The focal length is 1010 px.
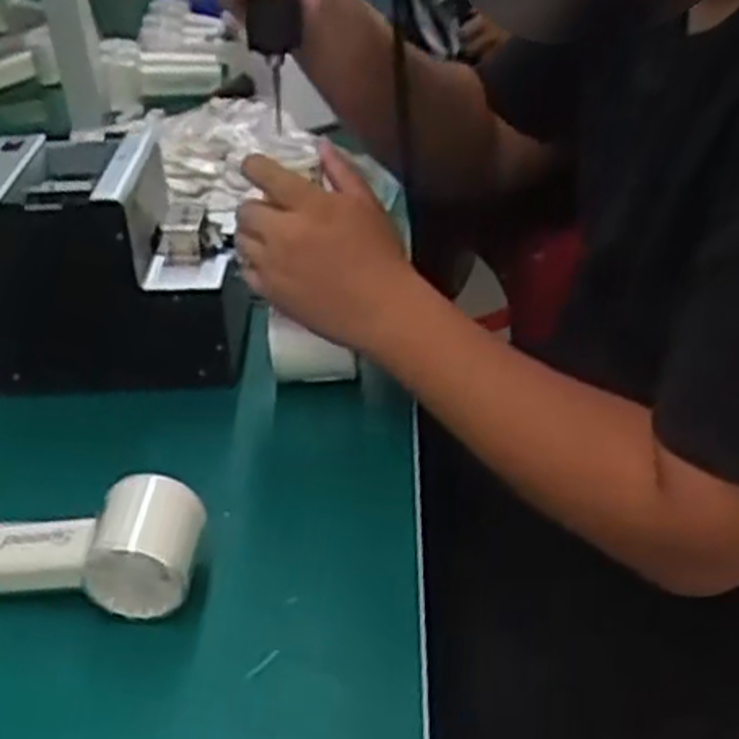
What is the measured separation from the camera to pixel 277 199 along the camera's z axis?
623 millimetres

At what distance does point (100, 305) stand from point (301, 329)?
0.137 m

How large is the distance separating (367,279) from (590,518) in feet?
0.627

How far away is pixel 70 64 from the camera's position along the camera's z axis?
43.99 inches

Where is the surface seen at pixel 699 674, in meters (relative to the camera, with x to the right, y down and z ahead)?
(0.211, 0.197, 0.657)

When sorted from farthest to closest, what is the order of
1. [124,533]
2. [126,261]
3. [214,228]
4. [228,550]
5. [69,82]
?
[69,82] → [214,228] → [126,261] → [228,550] → [124,533]

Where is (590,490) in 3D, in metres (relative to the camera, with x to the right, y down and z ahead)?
(0.120, 0.067, 0.559)

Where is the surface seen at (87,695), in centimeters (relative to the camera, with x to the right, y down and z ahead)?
(-15.1, 17.5, 52.2)

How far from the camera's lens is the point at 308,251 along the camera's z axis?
614 millimetres

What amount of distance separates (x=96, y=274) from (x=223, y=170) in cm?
34.1

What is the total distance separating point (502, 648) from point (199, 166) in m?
0.549

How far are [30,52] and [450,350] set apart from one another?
902mm

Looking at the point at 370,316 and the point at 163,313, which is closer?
the point at 370,316

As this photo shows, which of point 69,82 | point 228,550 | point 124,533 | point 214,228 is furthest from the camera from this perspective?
point 69,82

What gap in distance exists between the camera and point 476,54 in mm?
1594

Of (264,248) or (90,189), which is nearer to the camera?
(264,248)

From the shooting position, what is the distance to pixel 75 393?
0.704 m

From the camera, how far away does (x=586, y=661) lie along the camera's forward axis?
26.04 inches

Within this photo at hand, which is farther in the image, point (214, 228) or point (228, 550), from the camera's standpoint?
point (214, 228)

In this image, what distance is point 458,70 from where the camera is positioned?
0.790m

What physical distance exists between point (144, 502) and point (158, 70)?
2.750 feet

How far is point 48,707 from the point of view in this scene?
52.5 cm

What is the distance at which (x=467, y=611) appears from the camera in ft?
2.154
